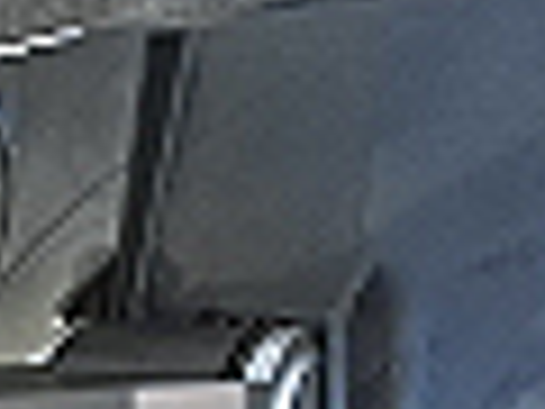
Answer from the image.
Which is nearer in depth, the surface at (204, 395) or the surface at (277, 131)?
the surface at (204, 395)
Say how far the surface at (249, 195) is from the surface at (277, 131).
5.2 cm
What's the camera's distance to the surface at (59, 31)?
101.2 cm
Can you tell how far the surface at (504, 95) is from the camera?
47.7 cm
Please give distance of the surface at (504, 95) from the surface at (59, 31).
69.0 cm
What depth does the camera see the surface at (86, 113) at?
62.7 cm
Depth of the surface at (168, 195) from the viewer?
60.6 cm
